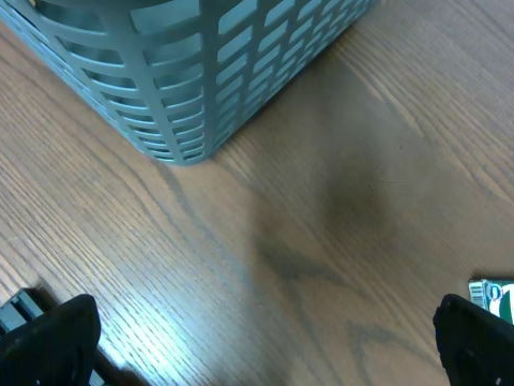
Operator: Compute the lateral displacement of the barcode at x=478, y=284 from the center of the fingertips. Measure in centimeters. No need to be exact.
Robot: 21 right
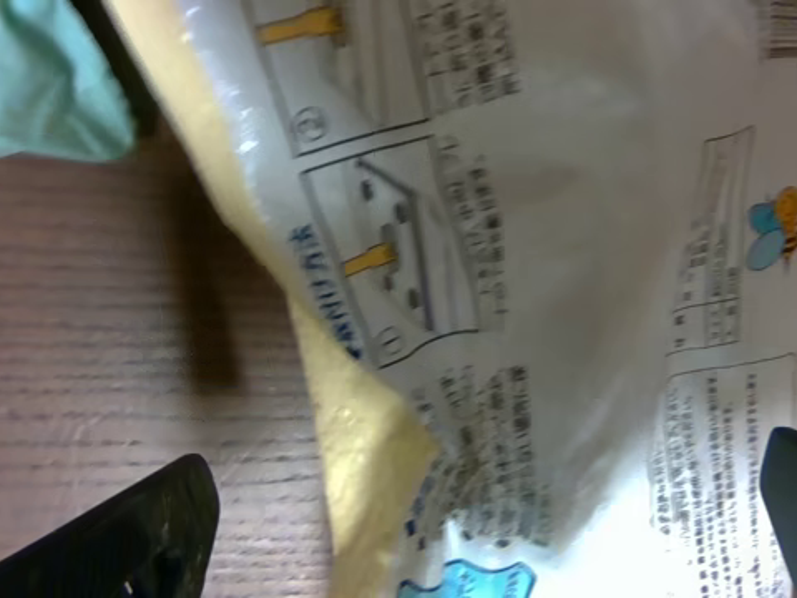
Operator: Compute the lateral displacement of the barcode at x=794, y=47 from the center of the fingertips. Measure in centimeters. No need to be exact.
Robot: 5 right
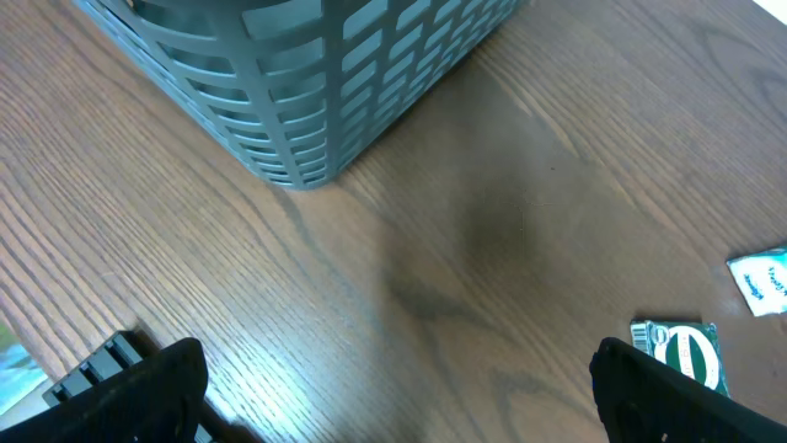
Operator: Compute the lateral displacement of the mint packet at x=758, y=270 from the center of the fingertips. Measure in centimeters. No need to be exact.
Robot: 33 right
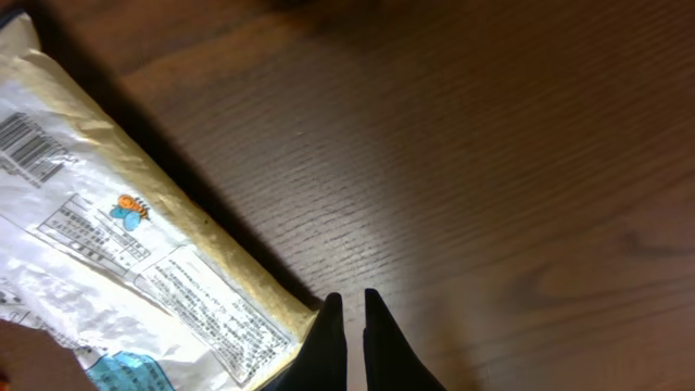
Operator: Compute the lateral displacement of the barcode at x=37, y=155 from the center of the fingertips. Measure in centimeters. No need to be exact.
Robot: 12 left
